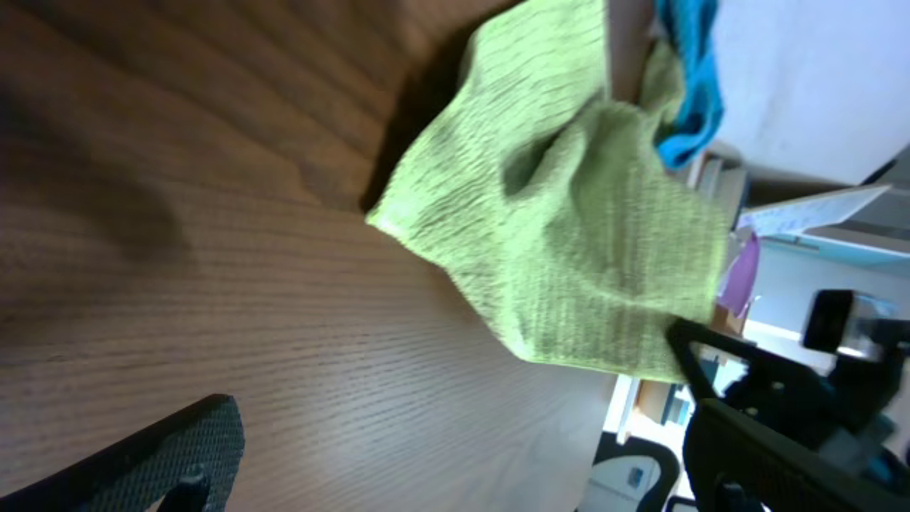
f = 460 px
the green cloth at (532, 199) left/right of gripper: right
forward gap from fingertips along the tool axis to the green cloth at (532, 199): 5.9 inches
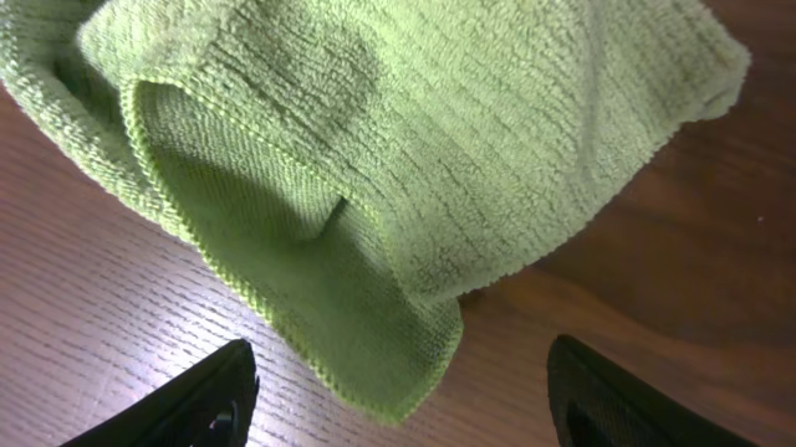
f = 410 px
forward gap from fingertips along the tool axis to the green cloth at (377, 144): 1.7 inches
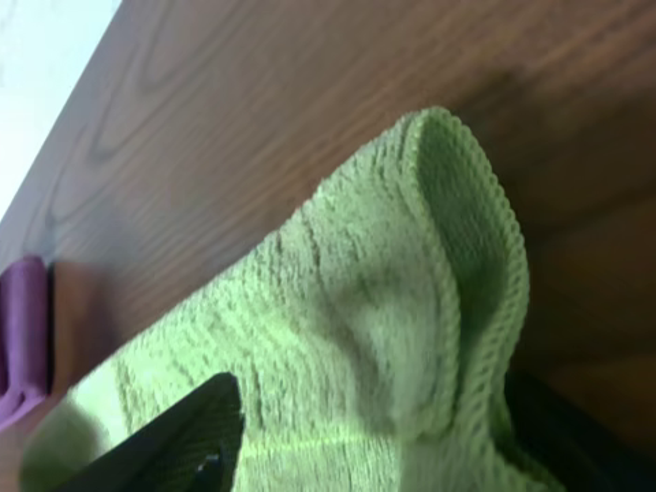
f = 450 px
forward gap from fingertips along the tool axis to the lime-green terry cloth at (360, 320): 0.5 inches
